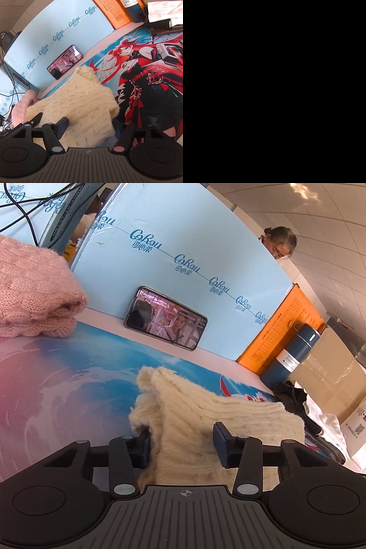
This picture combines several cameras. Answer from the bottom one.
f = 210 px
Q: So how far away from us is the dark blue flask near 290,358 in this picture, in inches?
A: 21.7 inches
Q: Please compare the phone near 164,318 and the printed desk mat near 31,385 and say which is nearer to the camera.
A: the printed desk mat
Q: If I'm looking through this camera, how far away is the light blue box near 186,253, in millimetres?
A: 315 millimetres
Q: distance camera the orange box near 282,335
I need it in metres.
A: 0.572 metres
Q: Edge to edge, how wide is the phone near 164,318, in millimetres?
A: 77 millimetres
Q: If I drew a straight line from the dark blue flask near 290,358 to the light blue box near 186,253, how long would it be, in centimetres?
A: 41.0 centimetres
